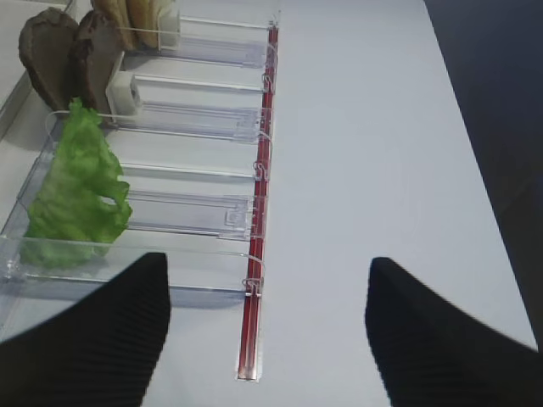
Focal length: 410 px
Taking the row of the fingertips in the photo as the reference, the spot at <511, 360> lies below it.
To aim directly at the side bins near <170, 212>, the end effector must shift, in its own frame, down.
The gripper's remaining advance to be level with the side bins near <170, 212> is 0.200 m.
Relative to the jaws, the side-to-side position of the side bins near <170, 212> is 0.082 m left.
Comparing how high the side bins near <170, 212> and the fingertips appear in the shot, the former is higher.
